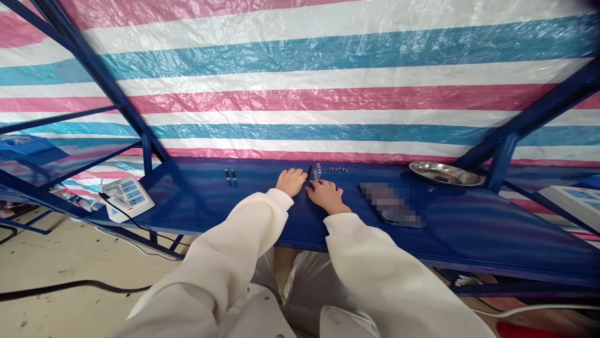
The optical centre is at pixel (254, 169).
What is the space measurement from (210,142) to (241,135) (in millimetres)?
141

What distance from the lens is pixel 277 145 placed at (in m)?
0.57

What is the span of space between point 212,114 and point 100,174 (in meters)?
1.05

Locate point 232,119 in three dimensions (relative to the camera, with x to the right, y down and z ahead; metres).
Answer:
(-0.080, -0.238, 0.530)

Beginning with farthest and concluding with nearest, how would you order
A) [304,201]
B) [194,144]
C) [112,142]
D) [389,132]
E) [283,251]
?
[283,251] > [112,142] > [194,144] > [389,132] > [304,201]

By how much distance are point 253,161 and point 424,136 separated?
0.59 meters

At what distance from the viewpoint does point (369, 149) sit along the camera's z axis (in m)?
0.55

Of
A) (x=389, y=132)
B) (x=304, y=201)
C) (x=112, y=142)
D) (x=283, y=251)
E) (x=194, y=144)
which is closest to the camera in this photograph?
(x=304, y=201)

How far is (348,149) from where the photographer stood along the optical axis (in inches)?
21.72

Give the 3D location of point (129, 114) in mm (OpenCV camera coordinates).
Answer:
(-436, -251, 518)

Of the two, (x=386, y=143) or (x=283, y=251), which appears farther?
(x=283, y=251)

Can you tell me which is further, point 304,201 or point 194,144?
point 194,144

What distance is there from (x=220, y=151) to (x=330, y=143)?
43.8 cm

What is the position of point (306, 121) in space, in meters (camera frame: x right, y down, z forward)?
(0.174, -0.214, 0.501)

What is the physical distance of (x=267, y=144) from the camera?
571 mm

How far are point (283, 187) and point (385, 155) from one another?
0.45 metres

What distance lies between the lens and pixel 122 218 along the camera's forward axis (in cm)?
37.5

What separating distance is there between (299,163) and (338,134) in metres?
0.20

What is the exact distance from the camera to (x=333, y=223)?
310 millimetres

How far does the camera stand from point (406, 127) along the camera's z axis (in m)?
0.47

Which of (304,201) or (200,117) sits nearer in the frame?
(304,201)

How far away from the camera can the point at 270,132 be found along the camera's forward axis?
0.54 m

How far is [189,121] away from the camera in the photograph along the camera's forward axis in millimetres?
556
